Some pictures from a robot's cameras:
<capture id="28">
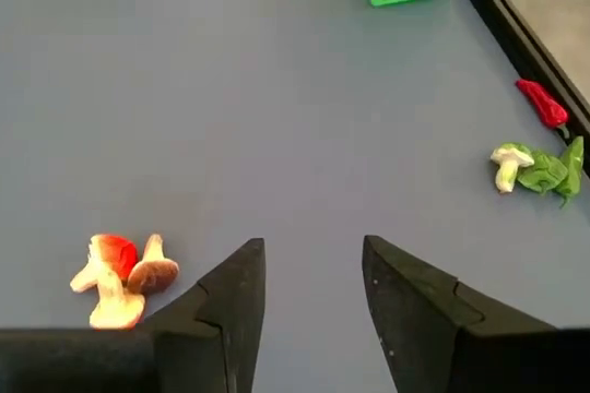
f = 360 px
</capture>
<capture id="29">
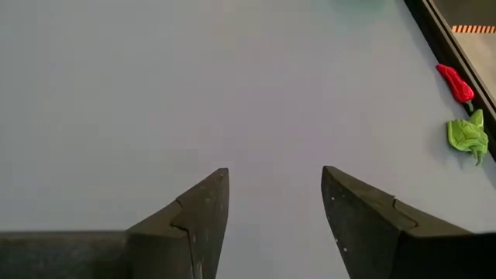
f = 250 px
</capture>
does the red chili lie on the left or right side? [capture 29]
right
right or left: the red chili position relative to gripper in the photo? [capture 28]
right
